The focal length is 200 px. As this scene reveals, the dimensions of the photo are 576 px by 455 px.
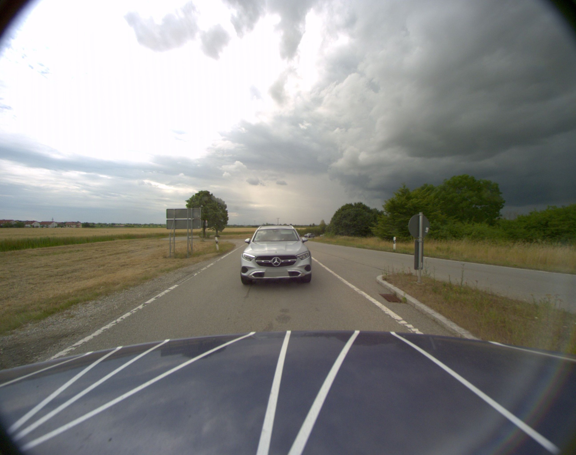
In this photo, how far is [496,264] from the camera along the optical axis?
978 centimetres

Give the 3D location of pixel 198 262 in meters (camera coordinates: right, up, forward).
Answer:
(-4.44, -1.61, 9.89)

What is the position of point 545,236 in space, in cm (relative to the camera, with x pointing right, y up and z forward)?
(1967, -52, 1550)

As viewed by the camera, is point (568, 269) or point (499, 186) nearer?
point (568, 269)

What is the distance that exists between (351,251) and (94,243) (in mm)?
26400

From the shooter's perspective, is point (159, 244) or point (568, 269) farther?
point (159, 244)

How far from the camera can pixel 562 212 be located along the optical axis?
15.5 metres

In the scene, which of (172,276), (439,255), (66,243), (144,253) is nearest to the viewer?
(172,276)

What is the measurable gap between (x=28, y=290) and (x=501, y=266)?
58.1 feet

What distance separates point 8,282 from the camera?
698 cm

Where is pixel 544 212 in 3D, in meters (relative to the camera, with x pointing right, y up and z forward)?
(21.30, 1.44, 16.87)

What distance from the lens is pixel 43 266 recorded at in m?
9.67

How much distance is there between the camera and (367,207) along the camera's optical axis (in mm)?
47769

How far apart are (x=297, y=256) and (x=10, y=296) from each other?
7505 millimetres

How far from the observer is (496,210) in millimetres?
22305

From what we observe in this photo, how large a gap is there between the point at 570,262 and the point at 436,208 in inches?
525

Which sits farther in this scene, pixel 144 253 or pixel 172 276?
pixel 144 253

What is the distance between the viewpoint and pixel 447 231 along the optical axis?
18921 millimetres

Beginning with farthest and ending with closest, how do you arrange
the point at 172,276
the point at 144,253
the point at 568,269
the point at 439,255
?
the point at 144,253 → the point at 439,255 → the point at 568,269 → the point at 172,276

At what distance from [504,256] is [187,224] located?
1772cm

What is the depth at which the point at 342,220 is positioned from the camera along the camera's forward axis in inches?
1578

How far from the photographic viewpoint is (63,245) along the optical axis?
63.4ft

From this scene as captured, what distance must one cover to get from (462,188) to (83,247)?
4051 cm
